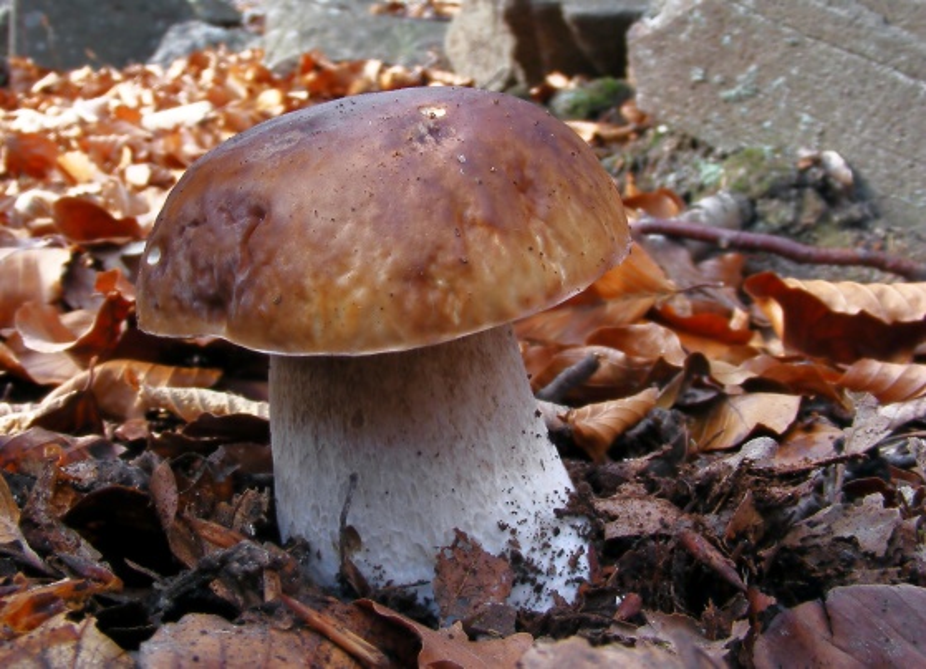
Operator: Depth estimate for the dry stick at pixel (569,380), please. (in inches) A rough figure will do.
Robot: 16 inches
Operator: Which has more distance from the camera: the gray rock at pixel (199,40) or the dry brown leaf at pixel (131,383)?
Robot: the gray rock
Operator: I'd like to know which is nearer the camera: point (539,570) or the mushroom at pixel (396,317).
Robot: the mushroom at pixel (396,317)
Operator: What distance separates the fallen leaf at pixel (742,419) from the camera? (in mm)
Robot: 384 millimetres
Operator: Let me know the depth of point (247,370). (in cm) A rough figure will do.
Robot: 43 centimetres
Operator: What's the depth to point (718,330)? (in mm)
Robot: 436 millimetres
